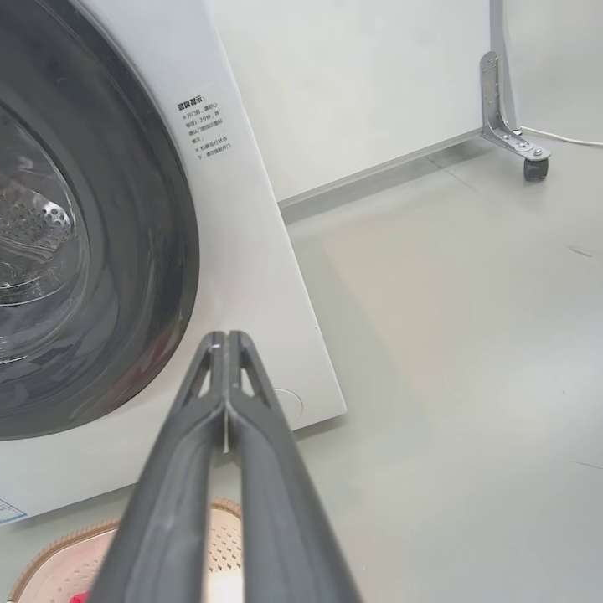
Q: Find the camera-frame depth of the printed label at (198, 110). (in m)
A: It's roughly 0.34 meters from the lens.
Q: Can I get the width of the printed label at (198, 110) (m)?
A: 0.03 meters, roughly.
